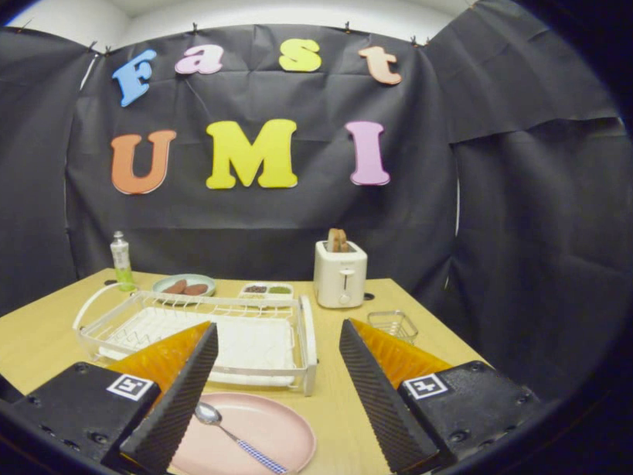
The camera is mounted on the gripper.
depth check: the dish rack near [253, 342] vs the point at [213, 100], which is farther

point at [213, 100]

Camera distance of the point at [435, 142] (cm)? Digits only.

95.2

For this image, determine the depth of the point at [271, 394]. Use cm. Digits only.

28.4

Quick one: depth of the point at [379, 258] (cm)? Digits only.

101.3

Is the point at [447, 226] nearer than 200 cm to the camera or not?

Yep

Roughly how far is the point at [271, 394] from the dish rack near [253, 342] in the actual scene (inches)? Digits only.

6.1

